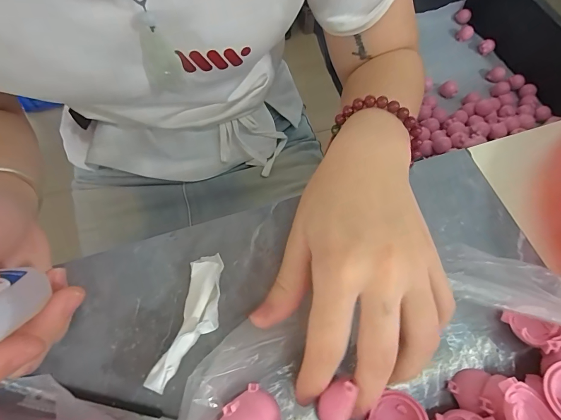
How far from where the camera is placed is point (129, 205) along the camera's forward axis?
390mm

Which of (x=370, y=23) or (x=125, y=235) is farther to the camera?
(x=125, y=235)

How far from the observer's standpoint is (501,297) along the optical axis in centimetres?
17.9

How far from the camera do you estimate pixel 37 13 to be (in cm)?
20.5

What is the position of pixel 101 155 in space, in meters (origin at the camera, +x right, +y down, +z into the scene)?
(-0.200, -0.061, 0.377)

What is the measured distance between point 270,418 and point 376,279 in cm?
9.1

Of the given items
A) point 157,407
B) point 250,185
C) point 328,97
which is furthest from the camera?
point 328,97

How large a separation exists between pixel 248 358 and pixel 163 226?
0.245 m

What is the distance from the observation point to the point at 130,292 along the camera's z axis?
8.23 inches

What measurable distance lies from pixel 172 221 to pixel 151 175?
59mm

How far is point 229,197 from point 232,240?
0.635 feet

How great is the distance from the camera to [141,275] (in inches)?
8.39

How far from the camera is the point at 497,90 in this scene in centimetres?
64.4

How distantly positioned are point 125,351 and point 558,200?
29.9 cm

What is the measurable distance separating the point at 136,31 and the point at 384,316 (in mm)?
236

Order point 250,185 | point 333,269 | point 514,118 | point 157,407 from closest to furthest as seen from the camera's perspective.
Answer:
point 333,269, point 157,407, point 250,185, point 514,118

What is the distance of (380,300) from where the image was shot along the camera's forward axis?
0.154 m

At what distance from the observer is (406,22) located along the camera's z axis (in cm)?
29.6

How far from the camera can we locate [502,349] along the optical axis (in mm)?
195

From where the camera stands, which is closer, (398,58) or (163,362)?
(163,362)

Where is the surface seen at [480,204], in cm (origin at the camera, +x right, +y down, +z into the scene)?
(14.5, -0.4, 23.6)

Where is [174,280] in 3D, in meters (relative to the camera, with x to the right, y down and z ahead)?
(-0.067, 0.045, 0.213)

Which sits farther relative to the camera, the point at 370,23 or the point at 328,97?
the point at 328,97
